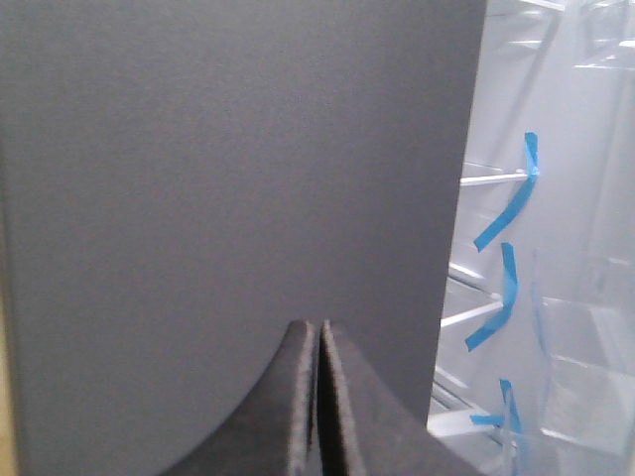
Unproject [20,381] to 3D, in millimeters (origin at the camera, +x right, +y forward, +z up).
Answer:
(-209, 347, -115)

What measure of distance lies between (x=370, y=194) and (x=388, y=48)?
131 mm

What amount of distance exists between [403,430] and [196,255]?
1.106ft

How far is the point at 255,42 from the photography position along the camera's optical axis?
0.38 meters

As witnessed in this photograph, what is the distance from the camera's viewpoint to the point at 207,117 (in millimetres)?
372

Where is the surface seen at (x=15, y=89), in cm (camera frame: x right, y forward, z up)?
(-18.5, 30.1, 7.8)

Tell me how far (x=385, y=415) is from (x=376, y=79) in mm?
387

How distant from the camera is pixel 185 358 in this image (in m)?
0.41

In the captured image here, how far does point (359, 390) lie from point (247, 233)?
0.33m

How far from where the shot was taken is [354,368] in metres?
0.09

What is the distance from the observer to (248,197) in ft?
1.32

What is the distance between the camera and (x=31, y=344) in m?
0.34

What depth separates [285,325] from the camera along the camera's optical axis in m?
0.45

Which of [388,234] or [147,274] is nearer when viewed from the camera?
[147,274]

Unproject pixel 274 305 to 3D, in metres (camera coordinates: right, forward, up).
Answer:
(-0.039, 0.438, -0.079)

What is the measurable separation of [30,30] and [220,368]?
291mm

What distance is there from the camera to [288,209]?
422 millimetres

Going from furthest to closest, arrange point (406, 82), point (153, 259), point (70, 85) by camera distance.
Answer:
point (406, 82)
point (153, 259)
point (70, 85)

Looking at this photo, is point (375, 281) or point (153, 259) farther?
point (375, 281)

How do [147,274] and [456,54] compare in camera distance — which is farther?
[456,54]

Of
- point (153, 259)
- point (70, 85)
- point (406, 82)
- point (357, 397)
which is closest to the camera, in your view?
point (357, 397)

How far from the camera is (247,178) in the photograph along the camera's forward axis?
39.8 centimetres

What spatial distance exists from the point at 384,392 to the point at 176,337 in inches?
13.66
